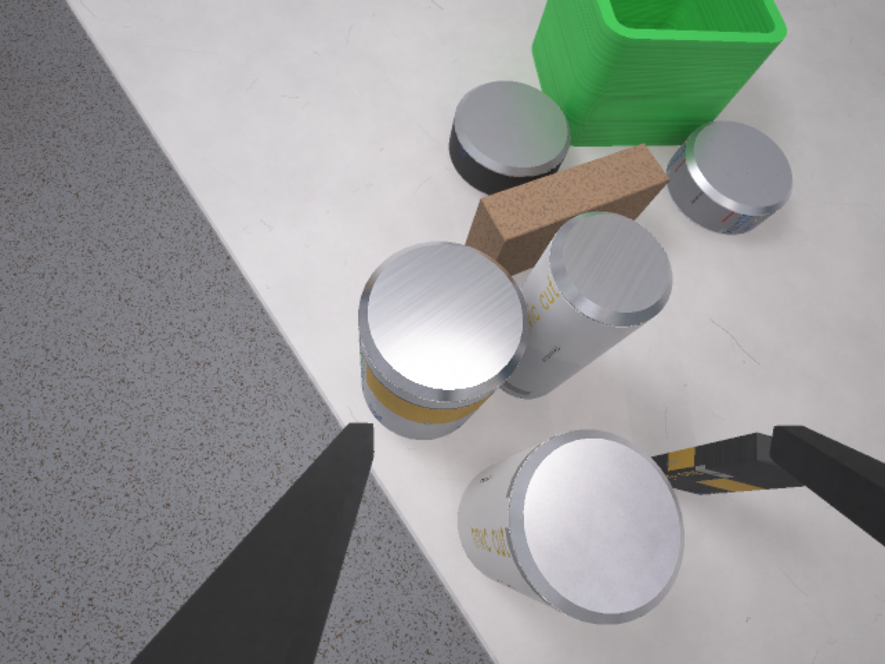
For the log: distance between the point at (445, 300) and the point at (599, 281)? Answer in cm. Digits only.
6
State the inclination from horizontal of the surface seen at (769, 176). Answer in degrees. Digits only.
0
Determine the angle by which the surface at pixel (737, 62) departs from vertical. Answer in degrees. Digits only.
0
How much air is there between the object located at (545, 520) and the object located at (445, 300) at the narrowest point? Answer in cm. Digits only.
3
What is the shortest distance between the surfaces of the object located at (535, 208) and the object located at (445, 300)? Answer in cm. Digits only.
4
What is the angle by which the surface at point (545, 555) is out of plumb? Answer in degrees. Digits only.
90
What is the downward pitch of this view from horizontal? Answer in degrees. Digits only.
68
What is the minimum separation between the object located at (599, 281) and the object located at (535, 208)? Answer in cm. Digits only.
3
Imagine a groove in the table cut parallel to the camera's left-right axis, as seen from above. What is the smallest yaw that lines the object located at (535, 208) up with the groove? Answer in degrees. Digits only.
26
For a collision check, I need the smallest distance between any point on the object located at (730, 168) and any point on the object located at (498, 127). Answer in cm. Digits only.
9
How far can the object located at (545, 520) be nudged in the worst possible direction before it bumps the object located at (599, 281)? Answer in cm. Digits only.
4
